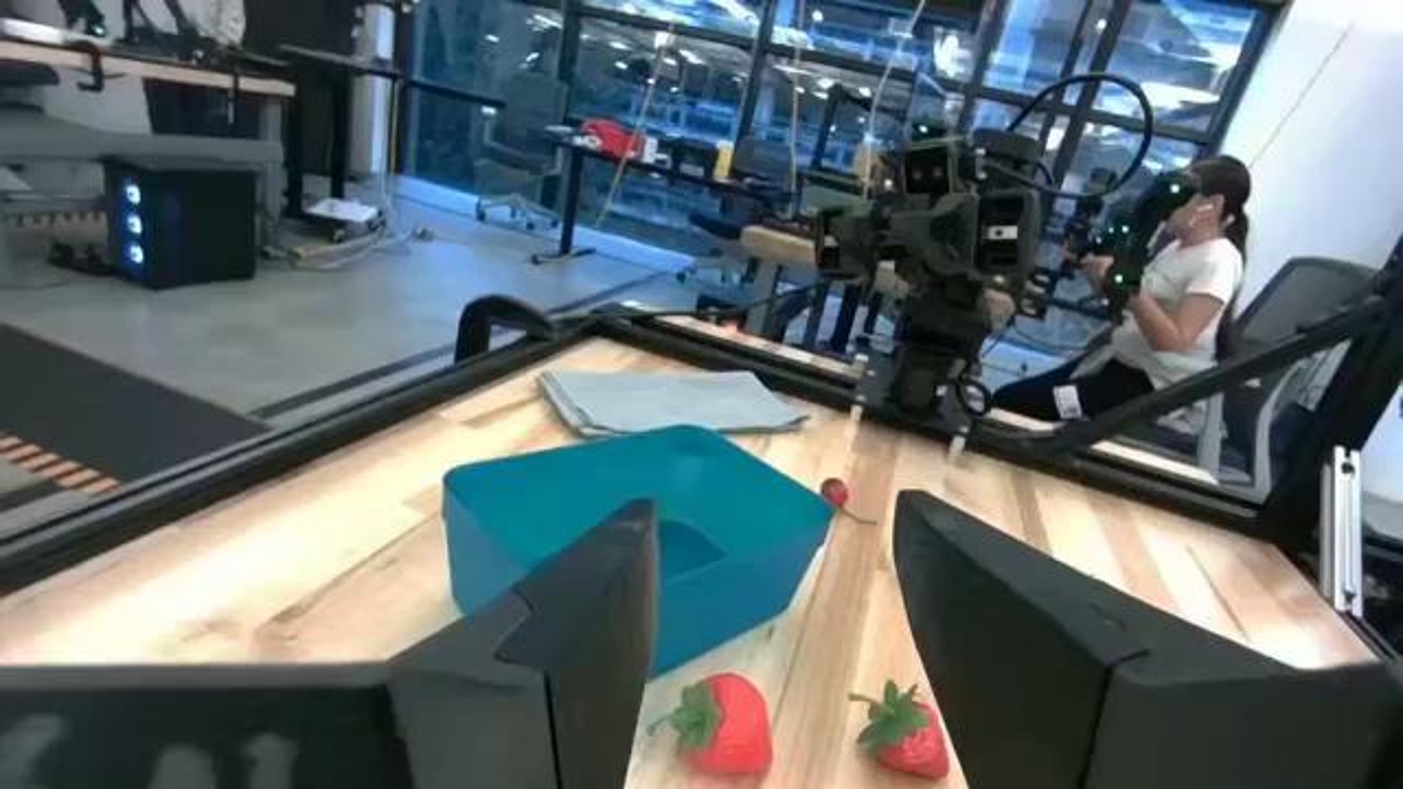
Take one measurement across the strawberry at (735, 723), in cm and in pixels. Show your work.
True size: about 3.8 cm
Edge pixels: (680, 746), (765, 711)
Apparent size = sqrt((765 - 680)^2 + (746 - 711)^2) = 92 px
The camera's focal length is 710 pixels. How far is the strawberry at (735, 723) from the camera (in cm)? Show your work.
Distance = focal length * true size / apparent size = 710 * 3.8 / 92 = 29.3 cm
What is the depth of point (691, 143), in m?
4.33
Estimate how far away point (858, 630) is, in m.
0.41
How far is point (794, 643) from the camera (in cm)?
39.0
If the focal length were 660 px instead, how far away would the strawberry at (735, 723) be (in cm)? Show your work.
Distance = focal length * true size / apparent size = 660 * 3.8 / 92 = 27.3 cm
